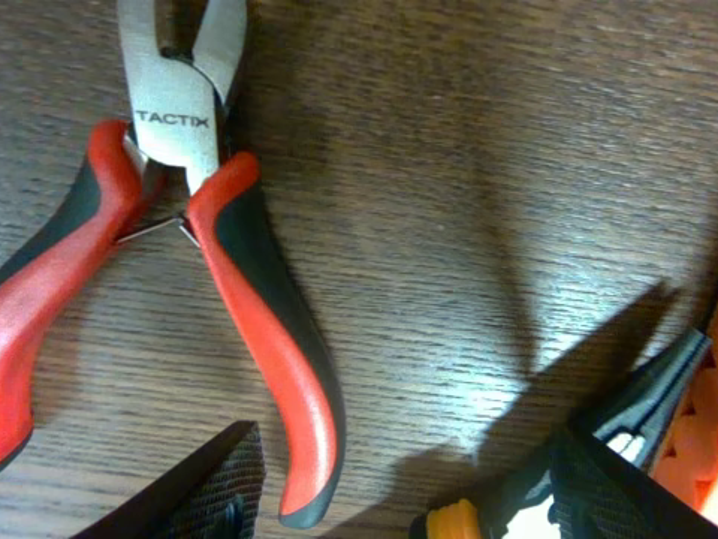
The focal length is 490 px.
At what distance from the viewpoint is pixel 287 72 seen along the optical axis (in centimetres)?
7.8

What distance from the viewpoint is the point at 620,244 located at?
3.44 inches

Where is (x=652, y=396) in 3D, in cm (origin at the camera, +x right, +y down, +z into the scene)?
(5.8, 2.5, 9.0)

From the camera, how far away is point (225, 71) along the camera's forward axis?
7.2cm

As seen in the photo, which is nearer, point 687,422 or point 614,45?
point 614,45

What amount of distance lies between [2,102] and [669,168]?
0.114 metres

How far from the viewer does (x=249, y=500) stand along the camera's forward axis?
0.297ft

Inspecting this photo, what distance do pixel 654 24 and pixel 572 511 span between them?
0.266ft

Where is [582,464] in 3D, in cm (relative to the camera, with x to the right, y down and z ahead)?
(3.6, 3.1, 7.5)

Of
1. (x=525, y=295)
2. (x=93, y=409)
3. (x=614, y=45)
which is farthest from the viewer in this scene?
(x=93, y=409)

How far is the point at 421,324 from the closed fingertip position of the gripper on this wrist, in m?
0.024

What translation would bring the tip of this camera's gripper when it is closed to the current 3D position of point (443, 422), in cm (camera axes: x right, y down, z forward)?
(1.1, 0.0, 1.5)

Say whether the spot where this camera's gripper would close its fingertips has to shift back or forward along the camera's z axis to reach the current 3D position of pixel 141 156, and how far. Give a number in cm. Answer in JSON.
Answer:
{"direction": "back", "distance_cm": 1.8}

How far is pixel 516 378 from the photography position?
0.336ft

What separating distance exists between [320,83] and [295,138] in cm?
1.0

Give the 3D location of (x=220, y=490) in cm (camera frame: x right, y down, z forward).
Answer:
(-2.1, 3.5, 7.8)

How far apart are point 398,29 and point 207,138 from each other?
0.110ft

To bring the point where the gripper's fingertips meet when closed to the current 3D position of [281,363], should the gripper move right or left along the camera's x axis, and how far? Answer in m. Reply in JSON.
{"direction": "left", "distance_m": 0.022}

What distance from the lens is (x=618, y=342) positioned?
96mm

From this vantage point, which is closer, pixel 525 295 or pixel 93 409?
pixel 525 295

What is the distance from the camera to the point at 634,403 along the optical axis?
0.299ft

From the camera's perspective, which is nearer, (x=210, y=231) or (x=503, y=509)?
(x=210, y=231)

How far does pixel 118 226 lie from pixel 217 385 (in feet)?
0.140

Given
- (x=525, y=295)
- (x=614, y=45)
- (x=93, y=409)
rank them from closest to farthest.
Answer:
(x=614, y=45), (x=525, y=295), (x=93, y=409)

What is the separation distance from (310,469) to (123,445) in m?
0.049

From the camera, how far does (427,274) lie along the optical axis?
0.305 feet

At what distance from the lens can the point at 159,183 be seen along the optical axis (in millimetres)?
83
